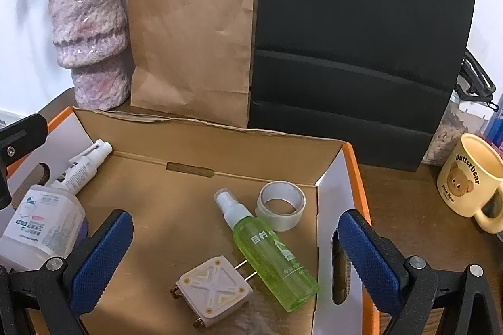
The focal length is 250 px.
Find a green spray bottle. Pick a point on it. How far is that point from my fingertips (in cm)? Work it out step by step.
Where the fingertips would meet: at (238, 206), depth ≈ 12.9 cm
Green spray bottle: at (290, 282), depth ≈ 15.4 cm
Forward = object depth - fingertip depth = 15.4 - 12.9 = 2.5 cm
Right of the fingertips ≈ 3.8 cm
Down from the fingertips ≈ 6.8 cm
Total distance = √(forward² + right² + down²) = √(2.5² + 3.8² + 6.8²) = 8.2 cm
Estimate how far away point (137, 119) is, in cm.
25.3
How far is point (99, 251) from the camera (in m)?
0.072
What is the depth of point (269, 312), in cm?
15.8
